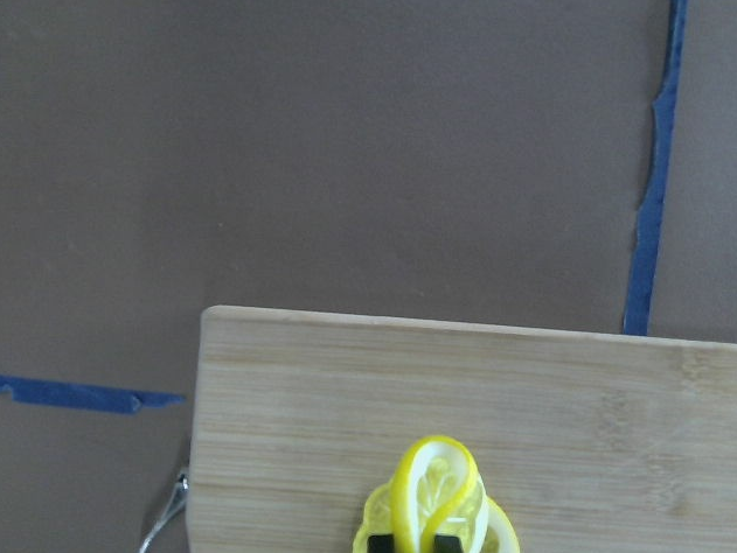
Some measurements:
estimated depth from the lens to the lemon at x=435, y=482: 0.165 metres
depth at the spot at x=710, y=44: 0.216 metres
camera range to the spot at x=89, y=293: 0.217 metres
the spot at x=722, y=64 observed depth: 0.216 metres
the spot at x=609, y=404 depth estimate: 0.201 metres
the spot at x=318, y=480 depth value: 0.200 metres
